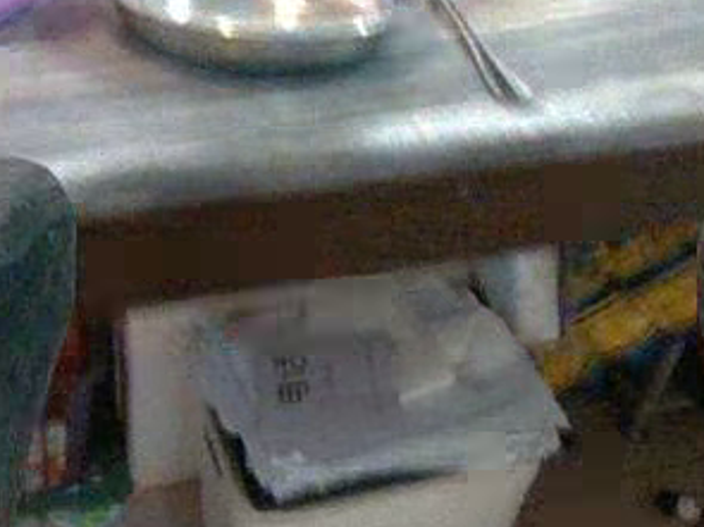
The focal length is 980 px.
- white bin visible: true
